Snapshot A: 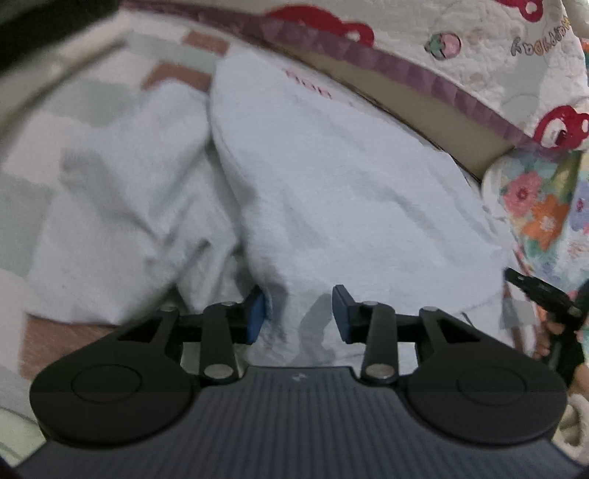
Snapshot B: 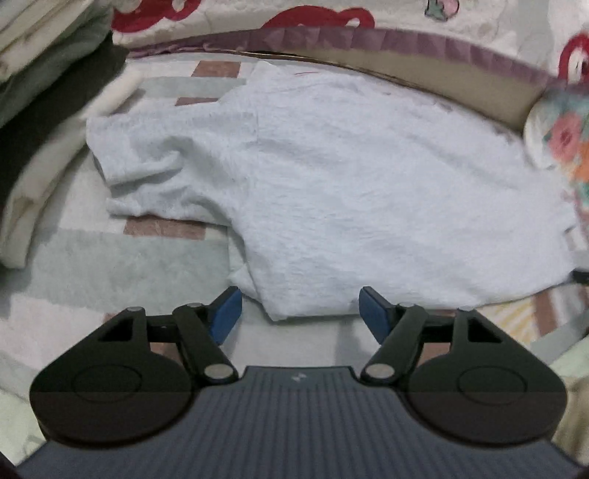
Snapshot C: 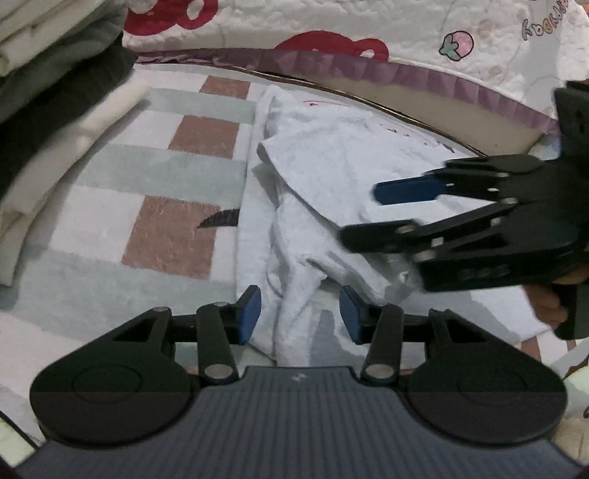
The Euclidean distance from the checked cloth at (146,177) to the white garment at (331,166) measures 7 inches.
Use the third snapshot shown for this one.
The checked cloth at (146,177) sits 9 inches from the camera.
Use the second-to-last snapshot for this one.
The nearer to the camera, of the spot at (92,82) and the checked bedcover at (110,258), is the checked bedcover at (110,258).
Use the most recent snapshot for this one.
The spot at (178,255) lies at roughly 8 inches from the camera.
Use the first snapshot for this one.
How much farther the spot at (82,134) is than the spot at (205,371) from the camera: 4 inches.
